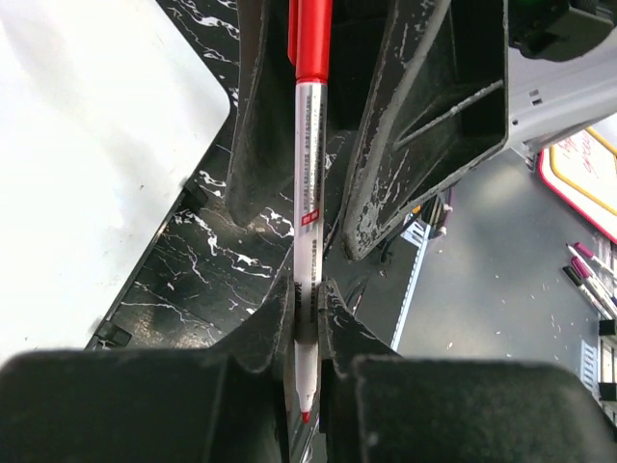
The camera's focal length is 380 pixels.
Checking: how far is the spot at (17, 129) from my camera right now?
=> 10.1 inches
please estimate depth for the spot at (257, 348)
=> 3.2 inches
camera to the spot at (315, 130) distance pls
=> 5.0 inches
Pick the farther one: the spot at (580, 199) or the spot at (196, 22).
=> the spot at (580, 199)
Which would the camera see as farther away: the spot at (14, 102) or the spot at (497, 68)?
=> the spot at (14, 102)
